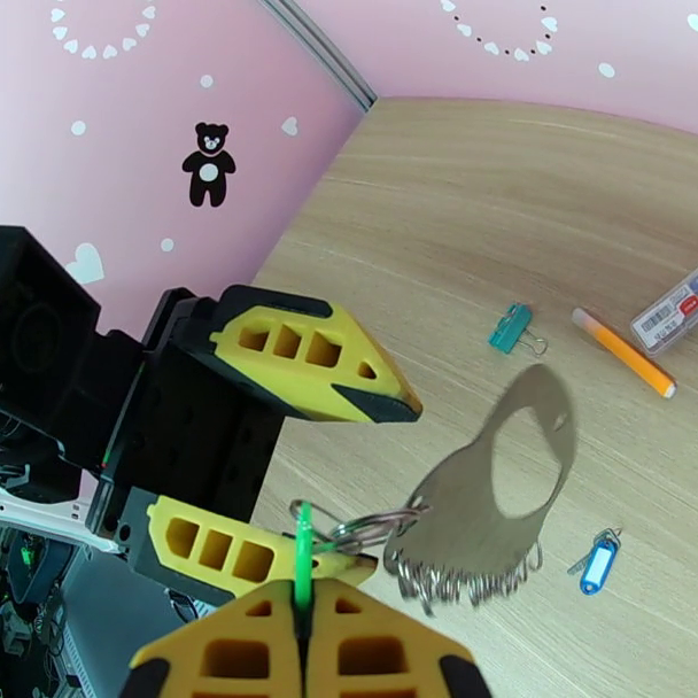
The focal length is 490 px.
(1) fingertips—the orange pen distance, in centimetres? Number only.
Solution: 42
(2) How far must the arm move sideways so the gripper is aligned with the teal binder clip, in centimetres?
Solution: right by 22
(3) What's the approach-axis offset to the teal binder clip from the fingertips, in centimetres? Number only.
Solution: 36
